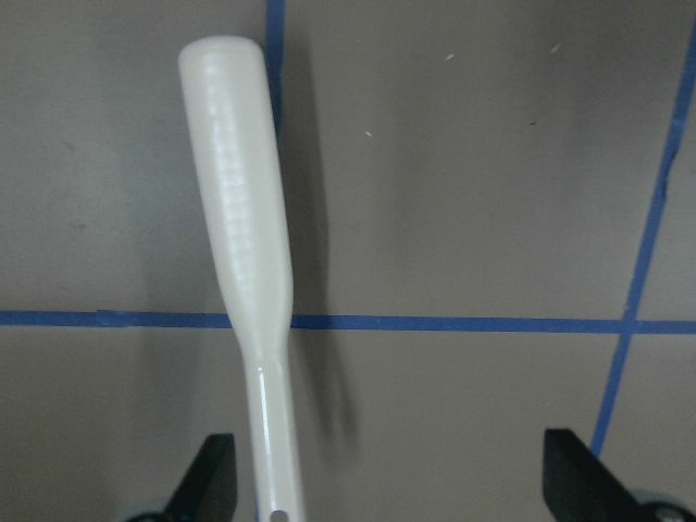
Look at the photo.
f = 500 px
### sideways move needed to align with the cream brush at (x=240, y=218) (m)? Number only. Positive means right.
-0.064

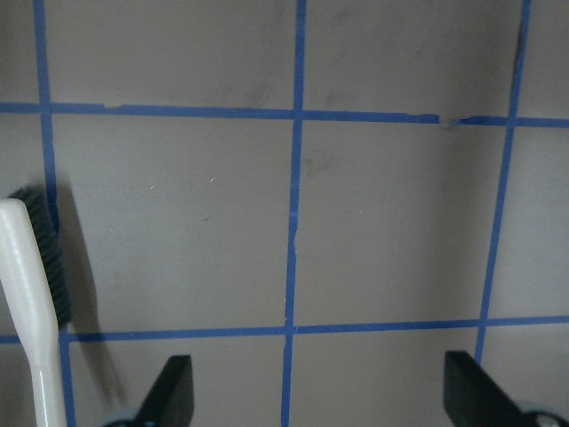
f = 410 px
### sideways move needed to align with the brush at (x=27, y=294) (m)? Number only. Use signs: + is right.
-0.256

